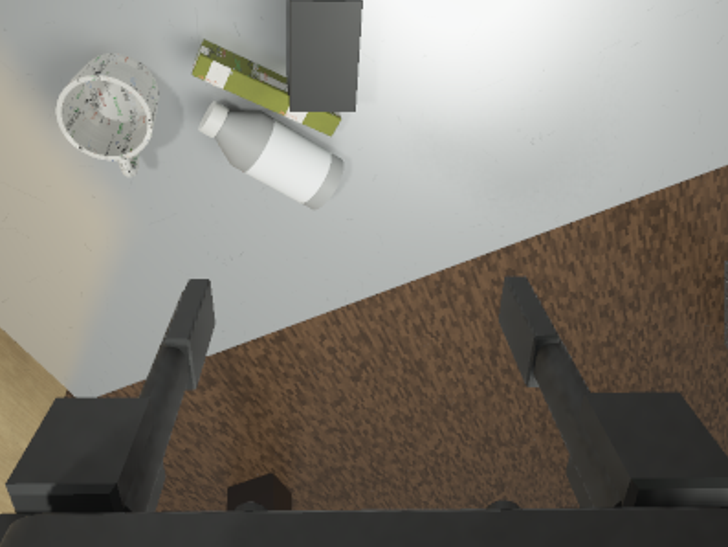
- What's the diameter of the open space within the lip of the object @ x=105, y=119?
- ~6.7 centimetres.
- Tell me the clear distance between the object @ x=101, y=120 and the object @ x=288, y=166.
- ~3.8 centimetres.
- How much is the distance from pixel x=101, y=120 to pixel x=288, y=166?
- ~17.5 centimetres.
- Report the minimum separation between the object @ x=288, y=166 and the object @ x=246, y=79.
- ~1.1 centimetres.
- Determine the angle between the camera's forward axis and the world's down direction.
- ~41°.
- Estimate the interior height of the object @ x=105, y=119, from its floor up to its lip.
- ~6.0 centimetres.
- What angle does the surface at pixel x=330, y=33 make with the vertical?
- ~90°.
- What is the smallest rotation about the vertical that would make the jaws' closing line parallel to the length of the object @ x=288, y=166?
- ~36°.
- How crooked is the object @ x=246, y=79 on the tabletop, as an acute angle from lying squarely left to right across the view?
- ~30°.
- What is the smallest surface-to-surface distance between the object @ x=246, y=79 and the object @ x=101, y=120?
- ~3.9 centimetres.
